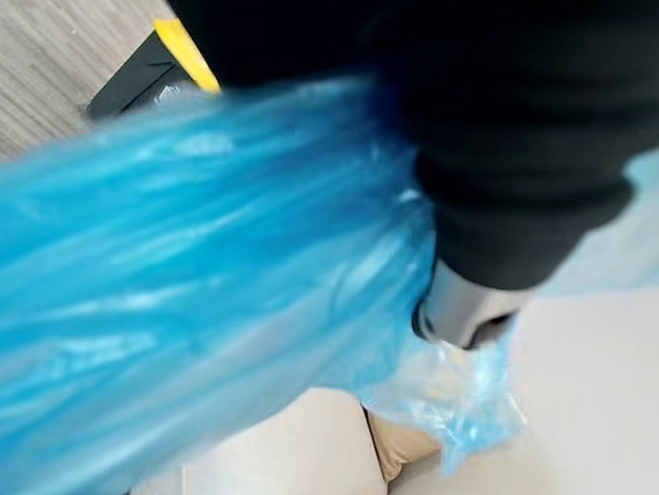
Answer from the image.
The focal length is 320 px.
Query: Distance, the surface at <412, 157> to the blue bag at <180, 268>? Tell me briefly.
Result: They're about 65mm apart.
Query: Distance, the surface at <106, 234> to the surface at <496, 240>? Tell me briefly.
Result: They're about 86mm apart.
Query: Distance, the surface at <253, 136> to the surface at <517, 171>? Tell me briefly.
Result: They're about 56mm apart.
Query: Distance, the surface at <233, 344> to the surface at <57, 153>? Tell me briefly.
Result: They're about 60mm apart.
